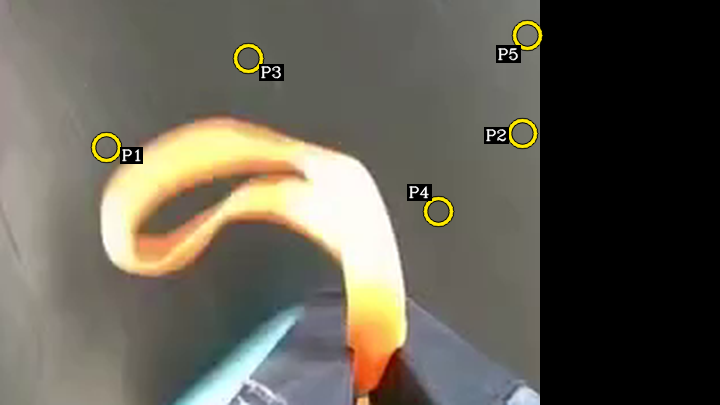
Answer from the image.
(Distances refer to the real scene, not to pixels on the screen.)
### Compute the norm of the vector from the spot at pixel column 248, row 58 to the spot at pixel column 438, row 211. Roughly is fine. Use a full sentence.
A string stretched from the spot at pixel column 248, row 58 to the spot at pixel column 438, row 211 would measure 0.09 m.

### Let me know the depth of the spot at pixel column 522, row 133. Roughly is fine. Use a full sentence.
The camera depth at the spot at pixel column 522, row 133 is 0.27 m.

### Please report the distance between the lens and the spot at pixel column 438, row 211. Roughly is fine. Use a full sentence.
From the lens, the spot at pixel column 438, row 211 is about 0.27 m away.

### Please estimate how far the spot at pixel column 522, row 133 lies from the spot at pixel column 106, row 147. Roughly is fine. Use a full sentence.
Taking depth into account, the spot at pixel column 522, row 133 and the spot at pixel column 106, row 147 are 0.15 m apart.

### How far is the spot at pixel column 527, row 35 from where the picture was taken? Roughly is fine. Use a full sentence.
The spot at pixel column 527, row 35 lies at roughly 0.27 m from the camera.

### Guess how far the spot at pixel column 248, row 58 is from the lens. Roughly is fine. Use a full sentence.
The depth of the spot at pixel column 248, row 58 is 0.26 m.

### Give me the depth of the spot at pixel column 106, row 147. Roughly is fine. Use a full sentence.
The spot at pixel column 106, row 147 is at a depth of 0.25 m.

